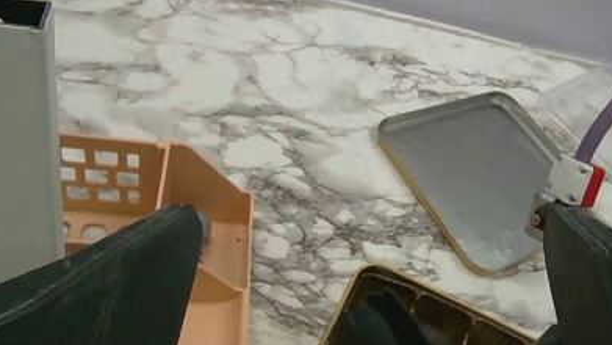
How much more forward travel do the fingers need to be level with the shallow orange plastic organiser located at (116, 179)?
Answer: 178 mm
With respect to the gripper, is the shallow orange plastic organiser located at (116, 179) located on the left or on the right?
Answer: Left
